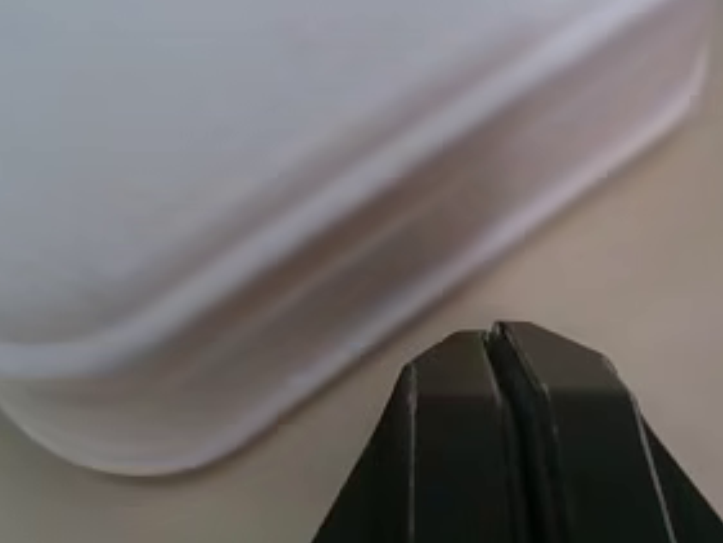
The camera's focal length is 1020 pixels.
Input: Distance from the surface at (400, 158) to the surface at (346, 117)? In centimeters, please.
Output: 0.5cm
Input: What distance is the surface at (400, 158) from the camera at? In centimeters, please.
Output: 8.2cm
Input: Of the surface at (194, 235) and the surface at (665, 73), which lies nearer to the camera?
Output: the surface at (194, 235)
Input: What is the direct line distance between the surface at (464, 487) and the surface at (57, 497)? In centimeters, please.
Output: 4.9cm
